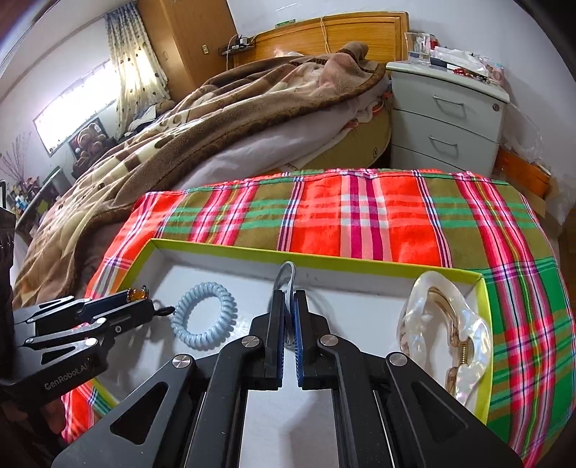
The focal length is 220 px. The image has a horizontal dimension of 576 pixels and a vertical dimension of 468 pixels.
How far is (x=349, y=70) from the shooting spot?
524 mm

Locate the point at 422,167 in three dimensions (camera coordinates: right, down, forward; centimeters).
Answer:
(47.5, -26.1, 64.0)

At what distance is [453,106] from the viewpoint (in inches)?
16.27

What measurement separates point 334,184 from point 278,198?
59mm

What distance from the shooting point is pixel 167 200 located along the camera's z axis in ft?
0.92

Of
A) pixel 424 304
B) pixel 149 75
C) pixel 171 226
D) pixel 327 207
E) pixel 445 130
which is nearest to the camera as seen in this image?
pixel 424 304

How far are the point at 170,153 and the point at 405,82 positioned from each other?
0.69m

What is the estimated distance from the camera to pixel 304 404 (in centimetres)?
10.5

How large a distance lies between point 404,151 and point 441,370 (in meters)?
0.76

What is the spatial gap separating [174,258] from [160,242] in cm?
2.1

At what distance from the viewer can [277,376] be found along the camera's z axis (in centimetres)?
6.5

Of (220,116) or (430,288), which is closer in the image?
(430,288)

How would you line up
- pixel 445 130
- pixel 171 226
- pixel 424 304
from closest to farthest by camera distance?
pixel 424 304 → pixel 171 226 → pixel 445 130

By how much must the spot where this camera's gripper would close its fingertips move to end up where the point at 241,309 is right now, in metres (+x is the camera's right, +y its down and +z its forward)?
(-0.035, 0.013, 0.027)

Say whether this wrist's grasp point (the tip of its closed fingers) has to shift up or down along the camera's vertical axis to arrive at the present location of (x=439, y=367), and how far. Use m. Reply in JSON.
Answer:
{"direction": "down", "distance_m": 0.042}

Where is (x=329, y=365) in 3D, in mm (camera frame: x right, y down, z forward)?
(15, 43, 68)

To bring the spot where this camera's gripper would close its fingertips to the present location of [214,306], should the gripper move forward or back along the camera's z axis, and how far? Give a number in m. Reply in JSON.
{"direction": "forward", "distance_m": 0.033}

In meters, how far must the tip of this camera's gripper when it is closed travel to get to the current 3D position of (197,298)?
0.09

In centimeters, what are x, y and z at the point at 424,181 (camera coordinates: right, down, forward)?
(14.6, -6.4, 19.5)

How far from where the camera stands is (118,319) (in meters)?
0.12

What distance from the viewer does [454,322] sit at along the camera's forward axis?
89mm

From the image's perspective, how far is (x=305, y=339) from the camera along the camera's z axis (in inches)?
3.13

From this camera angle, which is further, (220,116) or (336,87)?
(336,87)

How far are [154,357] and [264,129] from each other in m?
0.45

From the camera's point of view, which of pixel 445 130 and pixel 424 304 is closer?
pixel 424 304

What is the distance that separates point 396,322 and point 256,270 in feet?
0.35

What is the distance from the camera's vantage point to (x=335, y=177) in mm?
223
